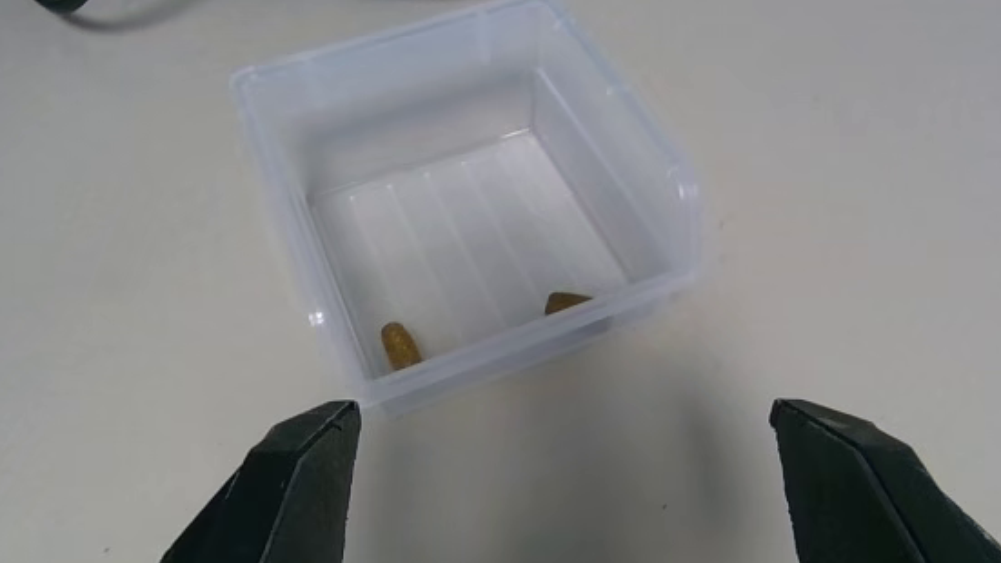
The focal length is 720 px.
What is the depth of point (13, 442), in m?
0.200
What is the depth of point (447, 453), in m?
0.195
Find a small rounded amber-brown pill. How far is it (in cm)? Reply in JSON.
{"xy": [400, 347], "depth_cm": 20.4}
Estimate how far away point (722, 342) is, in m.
0.211
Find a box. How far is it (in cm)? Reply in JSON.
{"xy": [465, 167], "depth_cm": 25.2}
